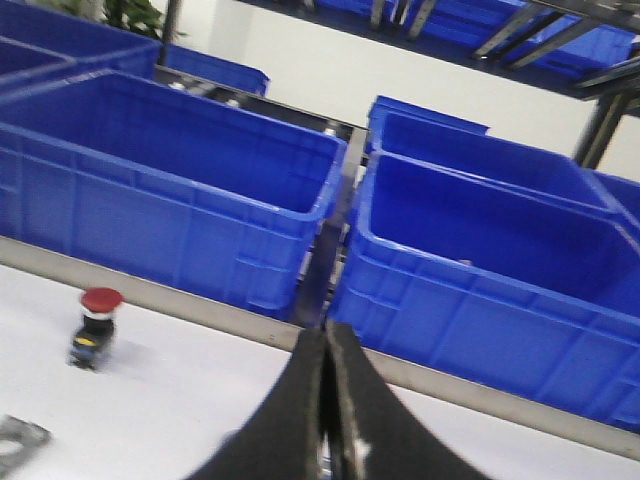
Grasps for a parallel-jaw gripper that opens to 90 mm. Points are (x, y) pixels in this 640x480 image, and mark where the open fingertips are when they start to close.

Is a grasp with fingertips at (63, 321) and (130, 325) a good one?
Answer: Yes

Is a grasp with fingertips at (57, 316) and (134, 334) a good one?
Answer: Yes

